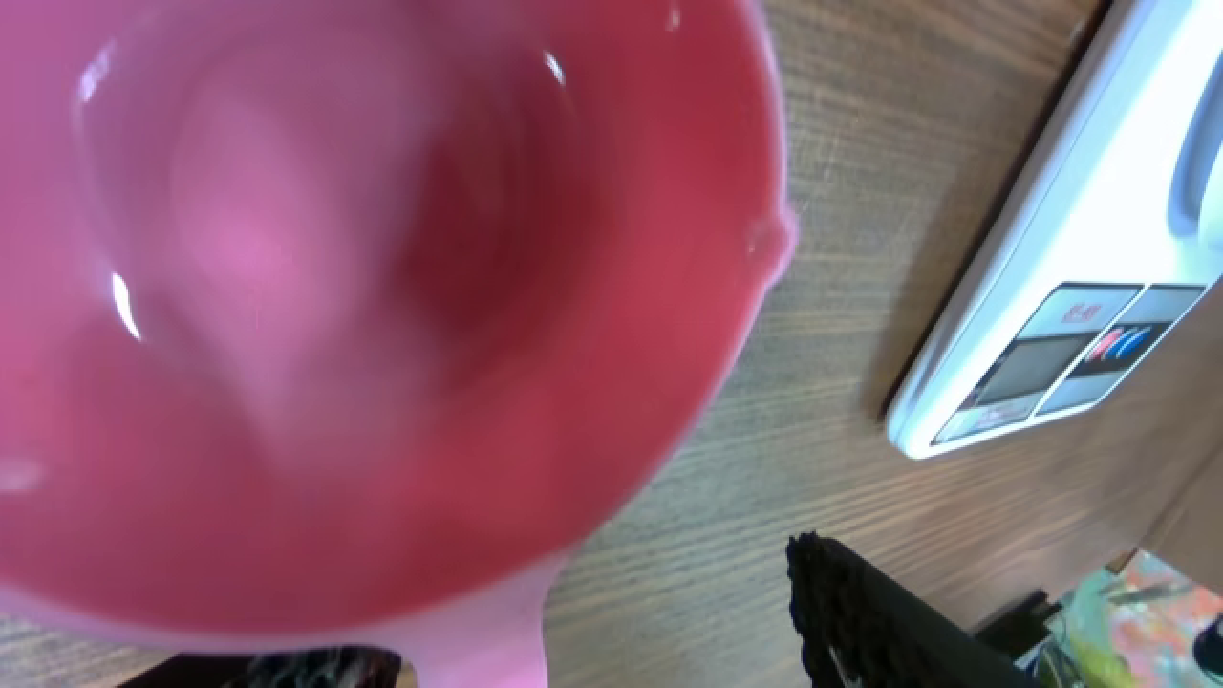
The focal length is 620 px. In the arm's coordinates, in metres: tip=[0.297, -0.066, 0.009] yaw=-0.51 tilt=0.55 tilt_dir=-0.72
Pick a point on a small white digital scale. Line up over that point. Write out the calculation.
Small white digital scale: at (1097, 264)
Going straight down, the gripper lands at: (534, 459)
Gap right in the picture ≈ 0.145 m
Gap up in the picture ≈ 0.015 m
Picture right, in the arm's axes = (cos(yaw), sin(yaw)) = (cos(-0.51), sin(-0.51)) = (0.873, -0.488)
Picture up, in the arm's axes = (-sin(yaw), cos(yaw)) = (0.488, 0.873)
Move = gap right * picture right + gap up * picture up = 0.145 * (0.873, -0.488) + 0.015 * (0.488, 0.873) = (0.134, -0.058) m
New position = tip + move = (0.297, -0.066) + (0.134, -0.058) = (0.431, -0.124) m
Distance to move = sqrt(0.134^2 + (-0.058)^2) = 0.146 m
Lined up to begin with (within 0.02 m)? 0.146 >= 0.02, so no
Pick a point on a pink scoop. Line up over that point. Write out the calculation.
Pink scoop: at (396, 222)
Going straight down, the gripper lands at: (534, 459)
Gap right in the picture ≈ -0.019 m
Gap up in the picture ≈ 0.052 m
Picture right, in the arm's axes = (cos(yaw), sin(yaw)) = (cos(-0.51), sin(-0.51)) = (0.873, -0.488)
Picture up, in the arm's axes = (-sin(yaw), cos(yaw)) = (0.488, 0.873)
Move = gap right * picture right + gap up * picture up = -0.019 * (0.873, -0.488) + 0.052 * (0.488, 0.873) = (0.009, 0.055) m
New position = tip + move = (0.297, -0.066) + (0.009, 0.055) = (0.306, -0.011) m
Distance to move = sqrt(0.009^2 + 0.055^2) = 0.056 m
Lined up to begin with (within 0.02 m)? 0.056 >= 0.02, so no
